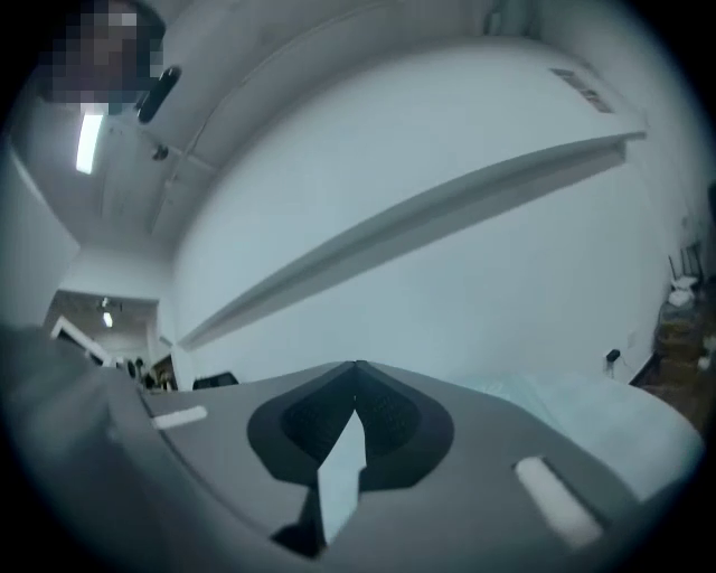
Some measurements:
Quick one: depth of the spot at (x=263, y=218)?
98.2 centimetres
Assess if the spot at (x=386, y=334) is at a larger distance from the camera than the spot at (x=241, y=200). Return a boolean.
false
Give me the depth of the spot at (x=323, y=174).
82.0 centimetres
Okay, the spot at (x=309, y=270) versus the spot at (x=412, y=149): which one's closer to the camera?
the spot at (x=412, y=149)
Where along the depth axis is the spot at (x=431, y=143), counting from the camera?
60.8 centimetres
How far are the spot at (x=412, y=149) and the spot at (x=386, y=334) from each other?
88.2 centimetres
